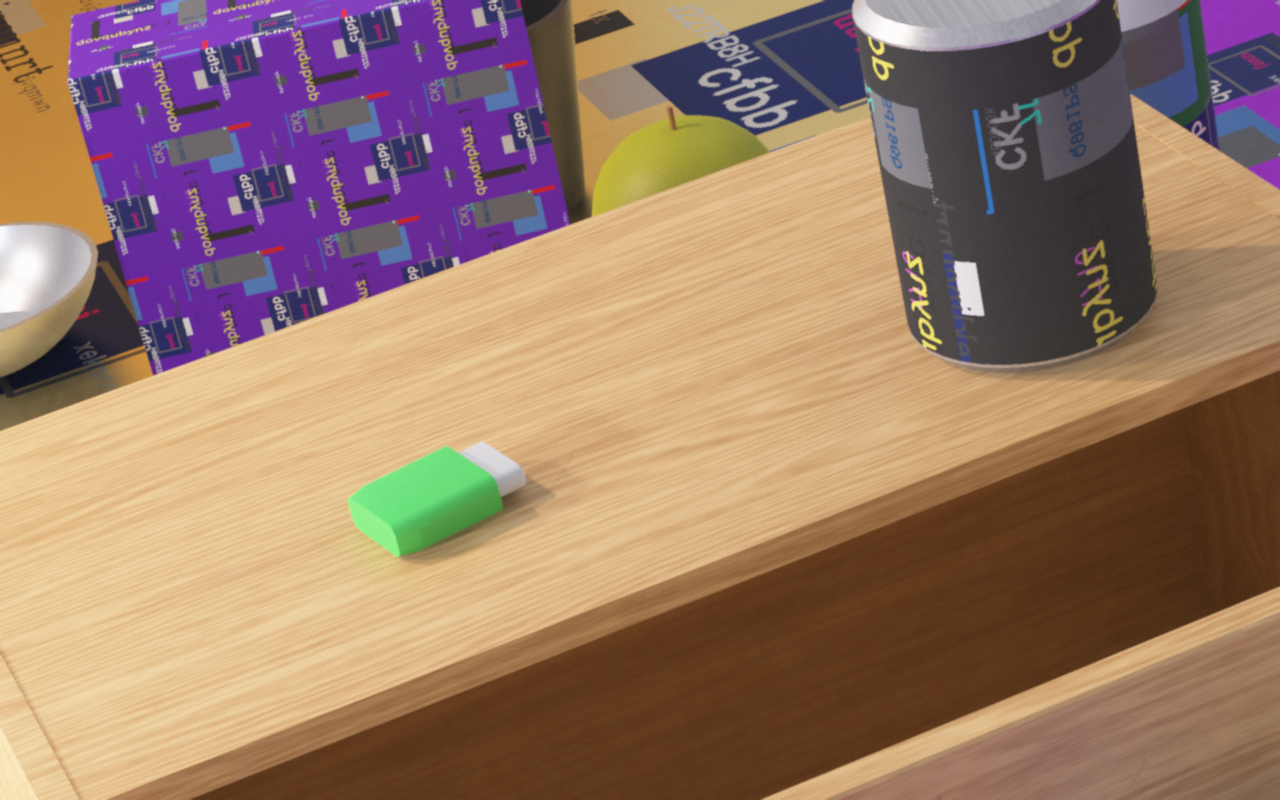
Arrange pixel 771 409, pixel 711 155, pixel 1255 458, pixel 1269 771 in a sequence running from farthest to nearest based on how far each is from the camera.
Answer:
1. pixel 711 155
2. pixel 1255 458
3. pixel 771 409
4. pixel 1269 771

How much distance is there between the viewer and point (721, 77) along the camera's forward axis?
1.730 metres

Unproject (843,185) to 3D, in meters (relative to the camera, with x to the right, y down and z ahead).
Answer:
(0.066, -0.069, 1.212)

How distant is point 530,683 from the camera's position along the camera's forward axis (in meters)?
1.162

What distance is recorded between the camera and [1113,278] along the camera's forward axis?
3.524ft

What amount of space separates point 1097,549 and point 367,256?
1.020ft

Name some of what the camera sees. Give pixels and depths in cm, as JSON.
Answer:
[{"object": "can", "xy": [1009, 176], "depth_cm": 104.9}]

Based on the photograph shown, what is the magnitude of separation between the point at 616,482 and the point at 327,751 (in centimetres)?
13.9

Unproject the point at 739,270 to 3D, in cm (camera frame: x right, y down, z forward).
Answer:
(3.1, -4.0, 117.4)

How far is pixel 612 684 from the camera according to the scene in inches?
46.20

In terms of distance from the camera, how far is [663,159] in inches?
59.06

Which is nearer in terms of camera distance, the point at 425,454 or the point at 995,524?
the point at 425,454

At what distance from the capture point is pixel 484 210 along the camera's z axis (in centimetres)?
137.9

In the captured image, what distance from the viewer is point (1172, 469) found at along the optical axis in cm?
122.6

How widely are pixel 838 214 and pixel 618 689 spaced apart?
0.166 m

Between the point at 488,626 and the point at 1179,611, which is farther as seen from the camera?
the point at 1179,611

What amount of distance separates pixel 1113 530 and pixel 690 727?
15.5cm

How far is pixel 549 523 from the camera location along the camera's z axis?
1062 millimetres
